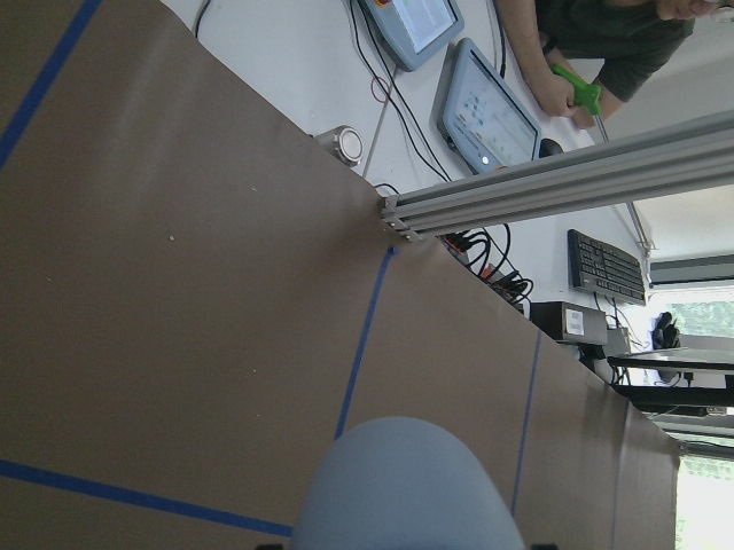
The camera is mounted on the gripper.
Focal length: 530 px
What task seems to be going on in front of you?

It isn't clear what the task is, as the brown surface marked with blue lines is mostly empty while a person works at the table with a green-handled tool.

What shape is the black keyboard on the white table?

The keyboard is rectangular.

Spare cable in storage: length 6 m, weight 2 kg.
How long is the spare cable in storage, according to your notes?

The spare cable in storage is 6 m long.

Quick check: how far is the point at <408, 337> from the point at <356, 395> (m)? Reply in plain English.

The point at <356, 395> lies at a distance from the point at <408, 337> of about 0.117 meters.

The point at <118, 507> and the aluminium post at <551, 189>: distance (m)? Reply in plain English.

A string stretched from the point at <118, 507> to the aluminium post at <551, 189> would measure 0.484 meters.

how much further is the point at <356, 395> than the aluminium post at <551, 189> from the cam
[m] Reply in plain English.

The depth gap between the aluminium post at <551, 189> and the farther point at <356, 395> is 0.094 meters.

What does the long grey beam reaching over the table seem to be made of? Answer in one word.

Metal

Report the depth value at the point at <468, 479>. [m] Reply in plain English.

By my estimate, the point at <468, 479> is 0.155 meters from the camera.

